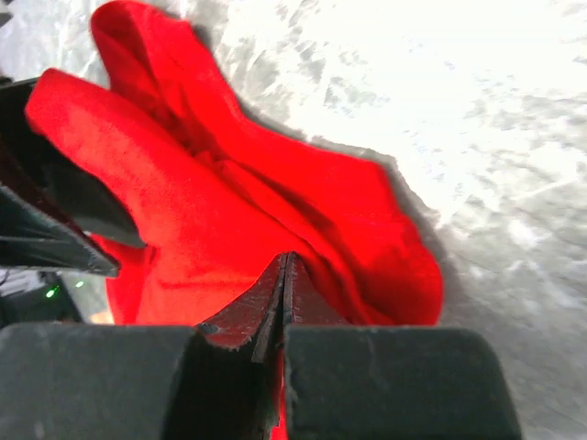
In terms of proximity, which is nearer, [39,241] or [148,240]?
[148,240]

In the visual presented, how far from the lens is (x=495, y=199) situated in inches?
4.25

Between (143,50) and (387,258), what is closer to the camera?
(387,258)

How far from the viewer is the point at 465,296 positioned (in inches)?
4.78

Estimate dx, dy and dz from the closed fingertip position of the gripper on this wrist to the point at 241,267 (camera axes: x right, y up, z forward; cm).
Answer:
(-2.2, -0.4, 1.6)

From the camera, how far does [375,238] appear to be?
0.131 m

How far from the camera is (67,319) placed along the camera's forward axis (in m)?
0.560

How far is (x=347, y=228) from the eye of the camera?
0.139 meters

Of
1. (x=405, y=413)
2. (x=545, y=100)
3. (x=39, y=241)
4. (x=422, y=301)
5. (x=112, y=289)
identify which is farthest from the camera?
(x=112, y=289)

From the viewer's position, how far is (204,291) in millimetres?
183

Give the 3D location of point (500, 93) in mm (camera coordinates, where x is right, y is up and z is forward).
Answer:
(56, 35, 101)

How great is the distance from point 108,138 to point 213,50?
0.068 meters

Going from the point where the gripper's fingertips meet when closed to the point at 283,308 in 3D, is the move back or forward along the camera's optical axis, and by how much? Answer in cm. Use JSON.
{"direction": "back", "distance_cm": 5.5}

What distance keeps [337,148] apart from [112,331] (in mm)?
121

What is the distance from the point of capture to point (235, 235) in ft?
0.533

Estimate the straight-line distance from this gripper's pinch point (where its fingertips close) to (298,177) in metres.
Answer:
0.036

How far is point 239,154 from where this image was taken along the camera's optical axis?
0.563ft

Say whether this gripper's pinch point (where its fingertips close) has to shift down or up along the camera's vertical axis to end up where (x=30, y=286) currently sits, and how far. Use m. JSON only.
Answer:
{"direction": "down", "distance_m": 0.091}

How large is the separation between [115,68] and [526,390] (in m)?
0.258

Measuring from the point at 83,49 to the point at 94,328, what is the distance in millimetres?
344

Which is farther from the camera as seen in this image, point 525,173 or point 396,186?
point 396,186

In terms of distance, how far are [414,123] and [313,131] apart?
45mm

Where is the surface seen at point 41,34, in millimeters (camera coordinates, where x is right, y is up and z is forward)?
(-264, 187, 364)

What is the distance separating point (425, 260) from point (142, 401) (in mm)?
109

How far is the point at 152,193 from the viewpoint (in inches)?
6.92

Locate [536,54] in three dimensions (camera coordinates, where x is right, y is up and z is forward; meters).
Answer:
(0.061, 0.043, 0.093)

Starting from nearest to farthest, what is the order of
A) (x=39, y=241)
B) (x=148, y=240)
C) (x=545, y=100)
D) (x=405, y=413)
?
(x=405, y=413) < (x=545, y=100) < (x=148, y=240) < (x=39, y=241)
